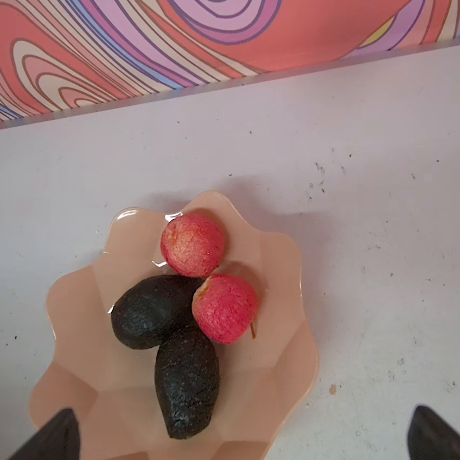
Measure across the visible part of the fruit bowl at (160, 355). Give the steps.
Physical size ≈ 24.0 cm
Edge pixels: (51, 288), (280, 430)
Apparent size = √((280 − 51)² + (430 − 288)²) = 269 px
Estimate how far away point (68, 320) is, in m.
0.350
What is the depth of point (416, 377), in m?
0.309
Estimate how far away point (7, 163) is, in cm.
55.6
